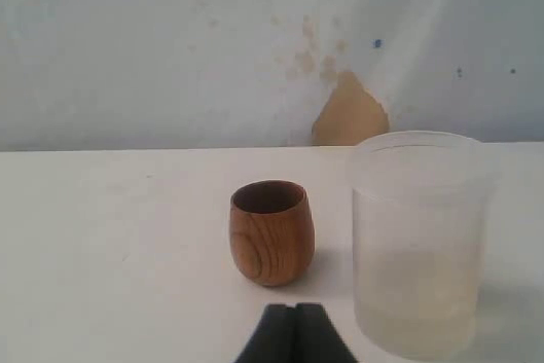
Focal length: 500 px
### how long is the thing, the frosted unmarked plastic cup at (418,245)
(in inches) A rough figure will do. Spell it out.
Six inches.

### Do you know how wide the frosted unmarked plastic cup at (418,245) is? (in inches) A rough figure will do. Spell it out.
Three inches.

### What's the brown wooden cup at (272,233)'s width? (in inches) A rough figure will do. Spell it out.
Three inches.

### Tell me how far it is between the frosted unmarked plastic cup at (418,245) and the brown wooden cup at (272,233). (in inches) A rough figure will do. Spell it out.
Five inches.

